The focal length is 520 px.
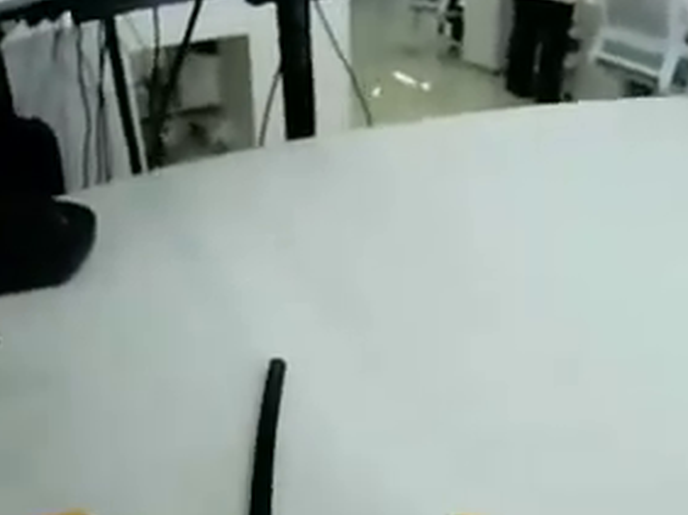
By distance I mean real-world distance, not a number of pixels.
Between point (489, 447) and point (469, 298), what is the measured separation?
8.1cm

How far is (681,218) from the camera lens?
0.309m

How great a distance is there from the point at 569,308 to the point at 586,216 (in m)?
0.104

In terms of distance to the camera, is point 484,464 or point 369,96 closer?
point 484,464

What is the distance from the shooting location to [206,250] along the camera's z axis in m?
0.254

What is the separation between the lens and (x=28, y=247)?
218 millimetres

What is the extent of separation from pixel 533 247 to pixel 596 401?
10.7 centimetres

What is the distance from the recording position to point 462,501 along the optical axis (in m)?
0.143

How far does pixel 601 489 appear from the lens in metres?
0.144

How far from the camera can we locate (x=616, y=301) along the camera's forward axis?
23.0 centimetres

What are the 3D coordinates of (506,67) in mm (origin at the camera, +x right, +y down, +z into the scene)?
(1249, -1394, 3538)

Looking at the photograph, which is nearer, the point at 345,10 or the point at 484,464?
the point at 484,464

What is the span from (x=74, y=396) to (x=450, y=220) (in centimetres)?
21.1

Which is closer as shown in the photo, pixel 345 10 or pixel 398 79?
pixel 345 10

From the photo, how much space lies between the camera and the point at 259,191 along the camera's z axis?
12.23 inches

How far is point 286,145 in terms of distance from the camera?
37.7 cm

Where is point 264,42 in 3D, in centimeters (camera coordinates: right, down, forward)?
(-26.7, -79.3, 177.1)

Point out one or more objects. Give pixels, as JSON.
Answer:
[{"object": "cable", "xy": [267, 499]}]
